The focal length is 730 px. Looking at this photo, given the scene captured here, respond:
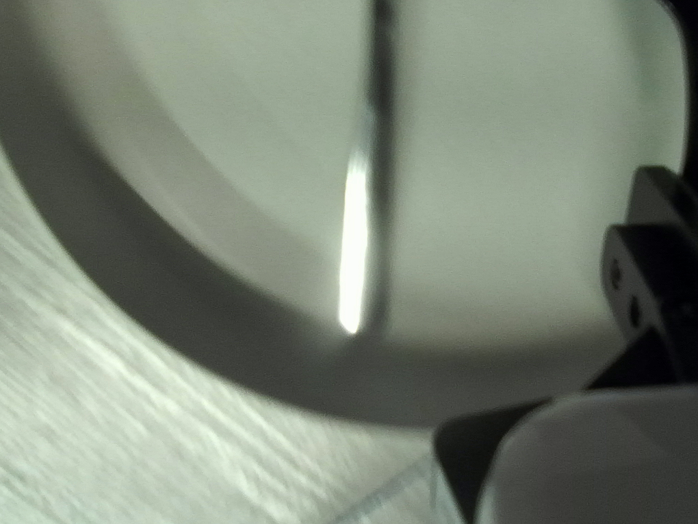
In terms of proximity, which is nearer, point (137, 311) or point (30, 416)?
point (137, 311)

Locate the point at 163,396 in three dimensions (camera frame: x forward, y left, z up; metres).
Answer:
(0.227, 0.055, -0.040)

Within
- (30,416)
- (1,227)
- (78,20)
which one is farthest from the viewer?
(30,416)

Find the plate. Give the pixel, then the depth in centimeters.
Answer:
[107,196], 18.7 centimeters

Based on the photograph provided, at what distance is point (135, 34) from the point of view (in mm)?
174

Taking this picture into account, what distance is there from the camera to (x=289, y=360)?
209 mm

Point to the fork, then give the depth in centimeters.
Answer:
[376,62], 17.8 centimeters

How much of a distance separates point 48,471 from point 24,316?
0.183 ft

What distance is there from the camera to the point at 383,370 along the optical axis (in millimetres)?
216

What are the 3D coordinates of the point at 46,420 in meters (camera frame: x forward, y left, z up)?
(0.230, 0.090, -0.047)

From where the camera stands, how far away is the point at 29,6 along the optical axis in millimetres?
165

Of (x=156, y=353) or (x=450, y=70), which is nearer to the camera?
(x=450, y=70)

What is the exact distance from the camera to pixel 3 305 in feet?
0.695

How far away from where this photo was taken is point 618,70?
0.180 metres

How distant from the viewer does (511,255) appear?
0.204 m

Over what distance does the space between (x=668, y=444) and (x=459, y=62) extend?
0.402ft

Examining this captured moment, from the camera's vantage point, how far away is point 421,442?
23.8cm

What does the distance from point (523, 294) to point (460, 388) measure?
3.4 centimetres

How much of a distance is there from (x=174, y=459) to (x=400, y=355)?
0.264ft
